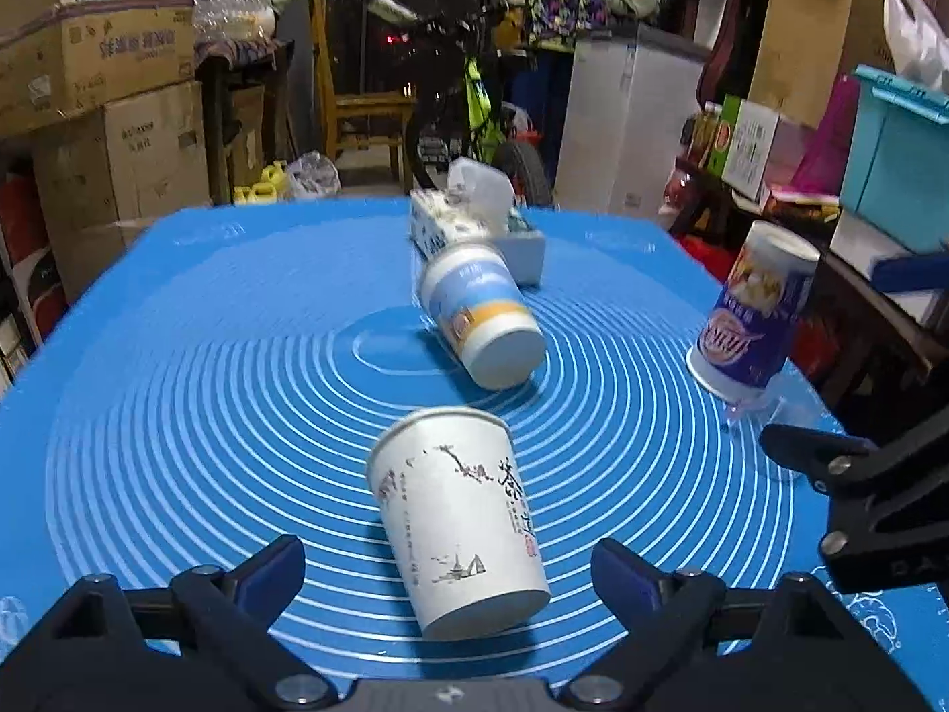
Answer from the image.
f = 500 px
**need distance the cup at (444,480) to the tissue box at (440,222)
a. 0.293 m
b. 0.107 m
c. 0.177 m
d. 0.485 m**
a.

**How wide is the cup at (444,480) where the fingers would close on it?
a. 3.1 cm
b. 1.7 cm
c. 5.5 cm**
c.

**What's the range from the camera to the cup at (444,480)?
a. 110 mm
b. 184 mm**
b.

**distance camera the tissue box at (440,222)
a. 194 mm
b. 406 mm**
b.

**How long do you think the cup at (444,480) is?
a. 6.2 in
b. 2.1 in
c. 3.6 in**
c.

